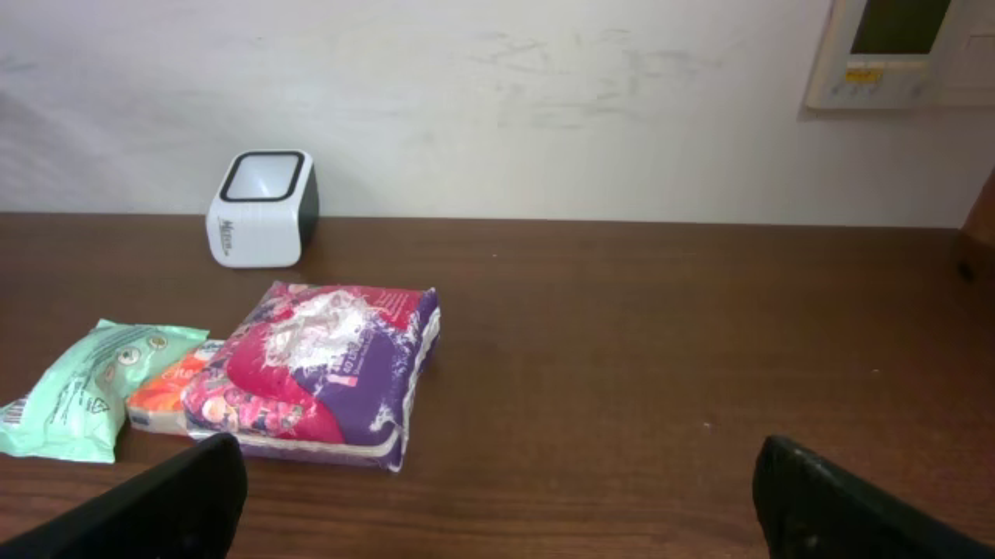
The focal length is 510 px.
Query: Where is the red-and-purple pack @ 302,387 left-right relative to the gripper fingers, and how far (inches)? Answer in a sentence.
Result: Compared with the fingertips, the red-and-purple pack @ 302,387 sits off to the side by 4.1 inches left.
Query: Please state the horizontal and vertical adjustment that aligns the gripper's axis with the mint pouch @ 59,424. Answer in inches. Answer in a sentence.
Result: To center the mint pouch @ 59,424 on the tool axis, the gripper moves 9.6 inches left and 4.7 inches down.
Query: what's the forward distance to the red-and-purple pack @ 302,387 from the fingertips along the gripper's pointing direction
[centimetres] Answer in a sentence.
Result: The red-and-purple pack @ 302,387 lies ahead of the gripper tips, along the gripper axis, by 15.2 centimetres.
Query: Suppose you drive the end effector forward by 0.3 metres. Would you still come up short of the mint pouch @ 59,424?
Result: No
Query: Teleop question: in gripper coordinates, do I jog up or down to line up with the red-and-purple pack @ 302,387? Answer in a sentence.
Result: To aim directly at the red-and-purple pack @ 302,387, the end effector must shift, in its own frame, down.
